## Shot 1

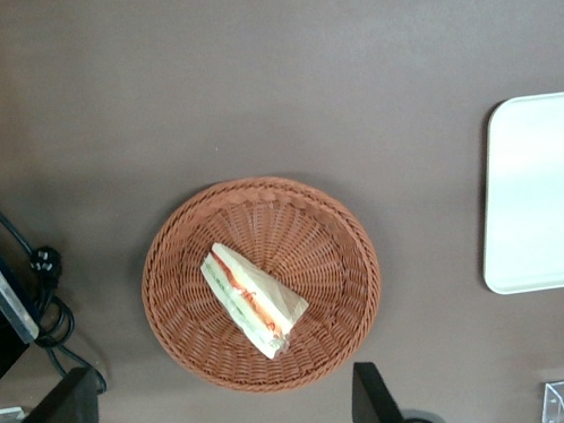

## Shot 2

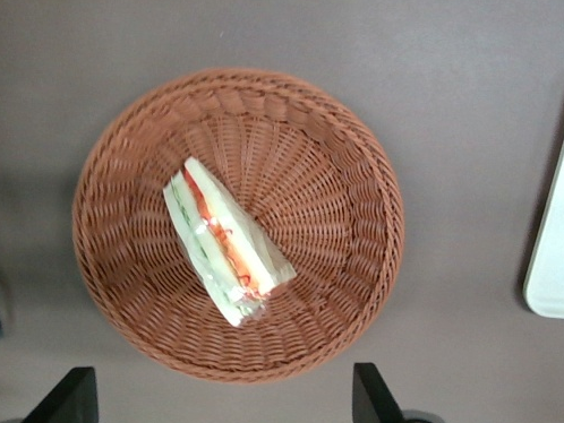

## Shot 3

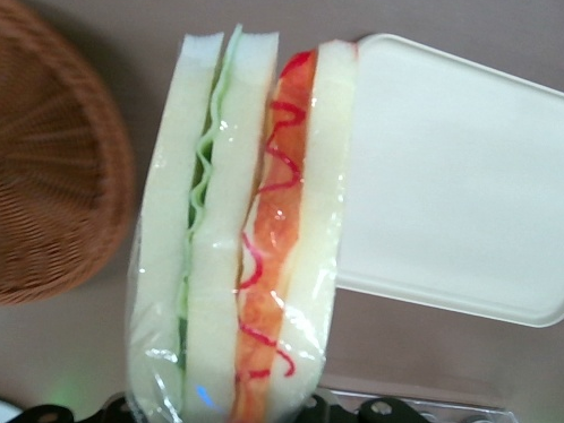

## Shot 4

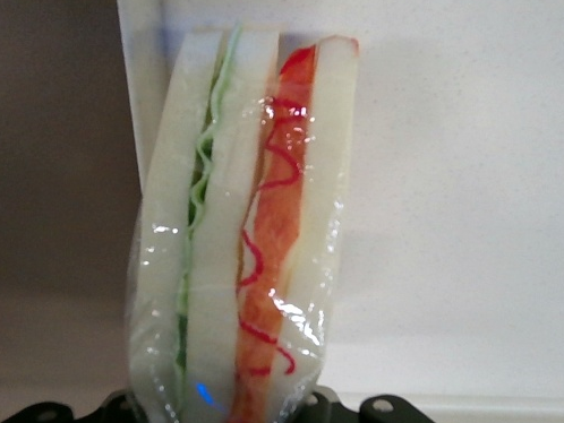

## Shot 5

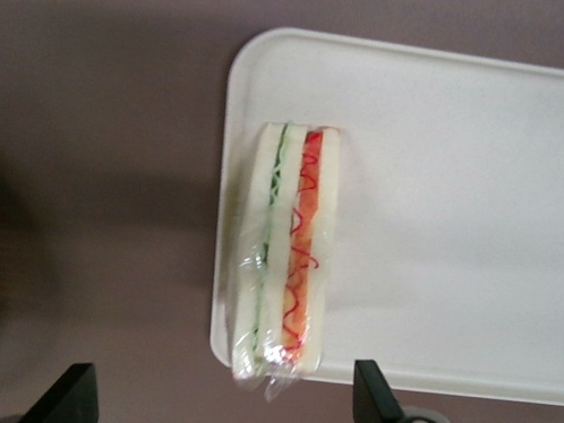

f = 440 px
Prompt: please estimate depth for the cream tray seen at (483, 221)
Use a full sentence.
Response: The depth of the cream tray seen at (483, 221) is 305 mm.

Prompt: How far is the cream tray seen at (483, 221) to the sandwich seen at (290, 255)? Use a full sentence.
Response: The actual distance between the cream tray seen at (483, 221) and the sandwich seen at (290, 255) is close to 149 mm.

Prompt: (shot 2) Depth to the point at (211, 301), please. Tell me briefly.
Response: The point at (211, 301) sits 446 mm from the camera.

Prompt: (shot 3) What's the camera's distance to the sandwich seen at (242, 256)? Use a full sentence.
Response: The distance between the lens and the sandwich seen at (242, 256) is 106 mm.

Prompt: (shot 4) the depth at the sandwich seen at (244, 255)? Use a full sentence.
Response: The camera depth at the sandwich seen at (244, 255) is 112 mm.

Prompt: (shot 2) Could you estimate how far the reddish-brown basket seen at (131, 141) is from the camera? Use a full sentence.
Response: The reddish-brown basket seen at (131, 141) has a depth from the camera of 378 mm.

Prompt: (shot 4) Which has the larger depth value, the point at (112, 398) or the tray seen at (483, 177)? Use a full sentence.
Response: Measured from the camera, the farther of the point at (112, 398) and the tray seen at (483, 177) is the tray seen at (483, 177).

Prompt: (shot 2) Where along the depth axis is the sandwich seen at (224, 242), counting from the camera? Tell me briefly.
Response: The sandwich seen at (224, 242) sits 347 mm from the camera.

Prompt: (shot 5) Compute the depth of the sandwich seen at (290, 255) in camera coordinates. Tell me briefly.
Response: The sandwich seen at (290, 255) sits 244 mm from the camera.

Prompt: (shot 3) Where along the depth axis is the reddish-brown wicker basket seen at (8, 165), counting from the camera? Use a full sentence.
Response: The distance from the camera to the reddish-brown wicker basket seen at (8, 165) comes out to 408 mm.

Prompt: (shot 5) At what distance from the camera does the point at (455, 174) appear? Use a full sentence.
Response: The range from the camera to the point at (455, 174) is 290 mm.

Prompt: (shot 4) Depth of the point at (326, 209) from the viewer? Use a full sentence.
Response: The distance between the lens and the point at (326, 209) is 118 mm.

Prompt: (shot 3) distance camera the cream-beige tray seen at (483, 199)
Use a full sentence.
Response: From the lens, the cream-beige tray seen at (483, 199) is about 472 mm away.

